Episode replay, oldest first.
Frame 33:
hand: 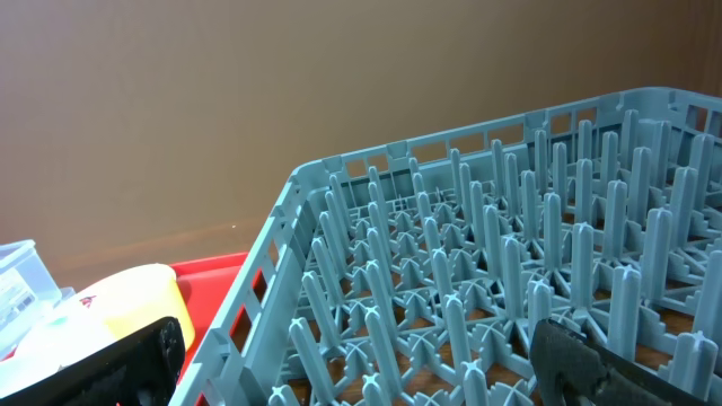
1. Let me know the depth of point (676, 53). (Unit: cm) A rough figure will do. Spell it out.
fifty-four centimetres
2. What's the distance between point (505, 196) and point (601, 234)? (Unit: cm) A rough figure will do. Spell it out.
thirteen centimetres
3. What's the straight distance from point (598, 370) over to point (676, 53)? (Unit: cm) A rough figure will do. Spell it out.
sixty-eight centimetres
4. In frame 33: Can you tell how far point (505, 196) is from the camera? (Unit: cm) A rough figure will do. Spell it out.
forty-eight centimetres
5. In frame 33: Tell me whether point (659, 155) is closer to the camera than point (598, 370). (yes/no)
no
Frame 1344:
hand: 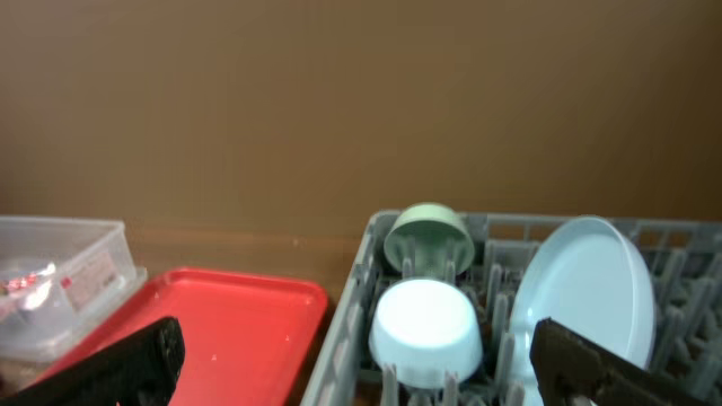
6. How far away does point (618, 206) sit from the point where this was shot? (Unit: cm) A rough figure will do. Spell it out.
fifty-seven centimetres
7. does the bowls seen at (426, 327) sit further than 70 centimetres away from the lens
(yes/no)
no
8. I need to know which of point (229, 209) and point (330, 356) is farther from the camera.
point (229, 209)
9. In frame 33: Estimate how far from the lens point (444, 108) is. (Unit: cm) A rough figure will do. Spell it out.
fifty-eight centimetres
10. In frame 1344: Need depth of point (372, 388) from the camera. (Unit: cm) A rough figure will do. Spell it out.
forty centimetres
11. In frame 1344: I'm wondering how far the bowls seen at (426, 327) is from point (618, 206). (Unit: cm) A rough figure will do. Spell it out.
forty-two centimetres
